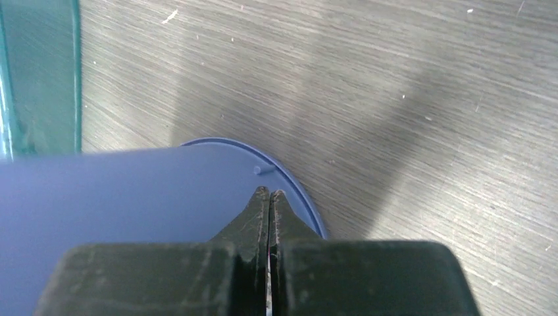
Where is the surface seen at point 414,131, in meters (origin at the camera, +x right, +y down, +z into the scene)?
(0.095, -0.021, 0.193)

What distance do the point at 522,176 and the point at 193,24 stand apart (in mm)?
285

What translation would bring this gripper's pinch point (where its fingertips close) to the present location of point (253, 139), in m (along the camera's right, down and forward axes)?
(-0.017, -0.038, 0.116)

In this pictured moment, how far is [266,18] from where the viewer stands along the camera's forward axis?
0.229 metres

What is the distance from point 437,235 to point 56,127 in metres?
0.564

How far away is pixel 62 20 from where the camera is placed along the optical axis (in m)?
0.382

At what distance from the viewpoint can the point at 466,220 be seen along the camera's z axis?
190 millimetres

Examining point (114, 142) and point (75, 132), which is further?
point (75, 132)

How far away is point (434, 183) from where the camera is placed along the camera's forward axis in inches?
7.65

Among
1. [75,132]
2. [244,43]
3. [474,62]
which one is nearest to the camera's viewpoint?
[474,62]

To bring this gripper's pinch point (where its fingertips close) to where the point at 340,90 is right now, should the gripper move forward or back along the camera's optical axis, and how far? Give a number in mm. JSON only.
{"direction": "forward", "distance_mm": 63}

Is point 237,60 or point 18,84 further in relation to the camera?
point 18,84

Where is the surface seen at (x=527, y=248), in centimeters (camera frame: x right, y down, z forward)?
(15.7, 5.4, 17.6)

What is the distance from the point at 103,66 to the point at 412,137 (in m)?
0.372

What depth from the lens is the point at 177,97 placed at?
30.5 centimetres

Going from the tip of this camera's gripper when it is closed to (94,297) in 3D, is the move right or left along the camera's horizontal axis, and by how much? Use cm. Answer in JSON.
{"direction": "left", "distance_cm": 1.7}

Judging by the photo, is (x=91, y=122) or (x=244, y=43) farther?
(x=91, y=122)

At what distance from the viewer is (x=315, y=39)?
213 millimetres

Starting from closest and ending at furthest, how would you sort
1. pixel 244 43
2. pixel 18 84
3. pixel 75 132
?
1. pixel 244 43
2. pixel 75 132
3. pixel 18 84

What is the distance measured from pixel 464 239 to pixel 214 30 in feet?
0.858

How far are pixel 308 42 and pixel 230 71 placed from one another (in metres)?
0.081

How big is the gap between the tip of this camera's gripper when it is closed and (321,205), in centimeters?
10.7

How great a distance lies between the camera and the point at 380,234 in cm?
22.4

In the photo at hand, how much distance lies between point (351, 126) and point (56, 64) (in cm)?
45.5

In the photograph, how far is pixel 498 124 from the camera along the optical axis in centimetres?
16.8

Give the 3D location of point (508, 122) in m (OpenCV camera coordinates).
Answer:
(0.137, -0.023, 0.165)

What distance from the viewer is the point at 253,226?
92 mm
